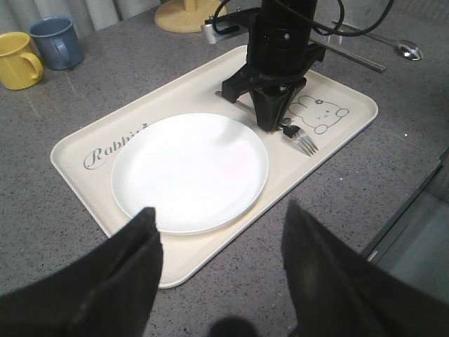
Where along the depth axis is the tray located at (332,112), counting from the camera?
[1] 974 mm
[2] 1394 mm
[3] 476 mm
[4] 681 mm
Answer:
3
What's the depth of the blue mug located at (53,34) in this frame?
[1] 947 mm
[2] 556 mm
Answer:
2
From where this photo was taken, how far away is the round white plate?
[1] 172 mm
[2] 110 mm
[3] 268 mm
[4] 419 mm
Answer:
4
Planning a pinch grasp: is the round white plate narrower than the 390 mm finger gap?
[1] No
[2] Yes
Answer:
2
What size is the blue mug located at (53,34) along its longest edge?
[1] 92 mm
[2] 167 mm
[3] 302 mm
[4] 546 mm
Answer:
1
